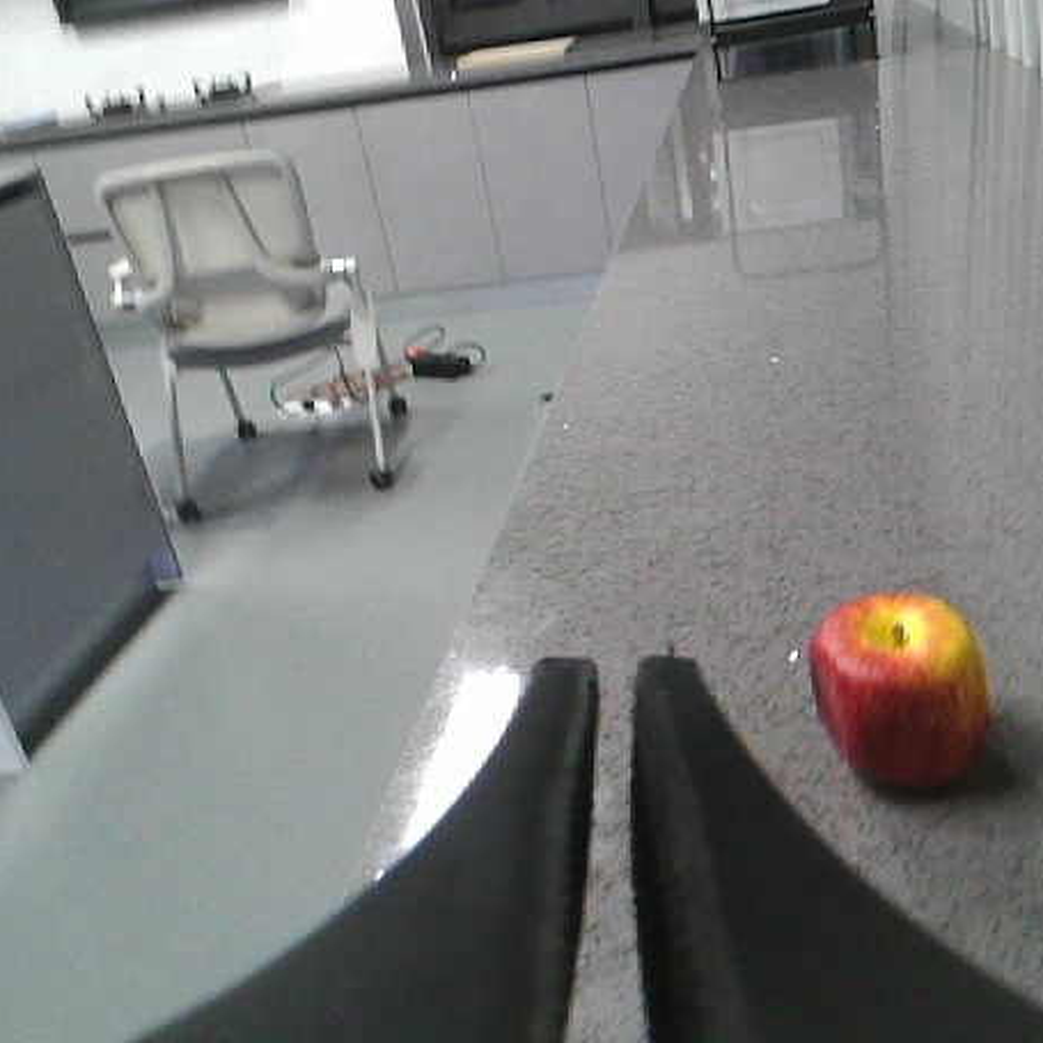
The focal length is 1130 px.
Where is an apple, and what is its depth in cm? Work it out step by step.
Position in the image: (899, 691)
Opposite edges: (881, 593), (925, 790)
Apparent size = √((925 − 881)² + (790 − 593)²) = 202 px
Actual size ≈ 7.9 cm
Distance = focal length × actual size / apparent size = 1130 × 7.9 / 202 = 44.2 cm
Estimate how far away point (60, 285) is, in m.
2.217
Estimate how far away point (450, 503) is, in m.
2.743
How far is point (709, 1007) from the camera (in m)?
0.067
